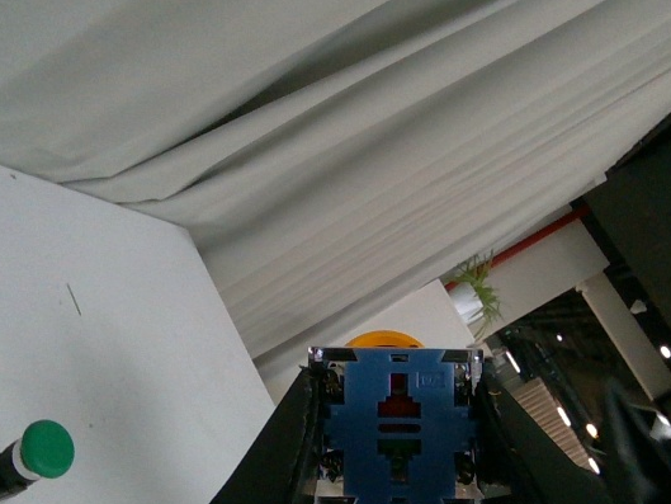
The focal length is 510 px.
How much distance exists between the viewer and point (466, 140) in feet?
3.141

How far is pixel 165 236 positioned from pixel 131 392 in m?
0.373

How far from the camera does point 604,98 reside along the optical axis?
1.211 meters

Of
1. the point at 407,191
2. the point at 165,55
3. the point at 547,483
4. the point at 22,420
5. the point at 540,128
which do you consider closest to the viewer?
the point at 547,483

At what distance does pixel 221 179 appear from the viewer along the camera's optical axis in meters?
0.754

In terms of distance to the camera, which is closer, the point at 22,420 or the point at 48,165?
the point at 22,420

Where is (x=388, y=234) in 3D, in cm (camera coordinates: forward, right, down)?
(127.6, 13.4, -4.4)

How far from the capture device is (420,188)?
3.580 feet

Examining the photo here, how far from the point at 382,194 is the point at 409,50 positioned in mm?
406

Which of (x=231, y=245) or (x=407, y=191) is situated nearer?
(x=231, y=245)

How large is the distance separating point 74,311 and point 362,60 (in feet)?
1.460

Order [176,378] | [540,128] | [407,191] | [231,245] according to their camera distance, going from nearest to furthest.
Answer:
[176,378], [231,245], [407,191], [540,128]

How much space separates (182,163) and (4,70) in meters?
0.263

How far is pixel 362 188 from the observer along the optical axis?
96.5 cm

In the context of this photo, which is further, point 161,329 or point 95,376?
point 161,329

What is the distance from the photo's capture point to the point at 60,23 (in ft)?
1.320

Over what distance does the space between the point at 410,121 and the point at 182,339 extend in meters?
0.522

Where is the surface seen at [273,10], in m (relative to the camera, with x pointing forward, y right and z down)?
(0.495, -0.060, -0.234)

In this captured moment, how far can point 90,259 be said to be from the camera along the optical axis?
0.615 metres

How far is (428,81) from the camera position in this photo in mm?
723

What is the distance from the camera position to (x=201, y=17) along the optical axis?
1.524 ft

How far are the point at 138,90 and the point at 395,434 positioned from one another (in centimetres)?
51.5

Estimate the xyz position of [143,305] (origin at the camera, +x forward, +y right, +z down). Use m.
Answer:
(0.676, -0.255, 0.071)
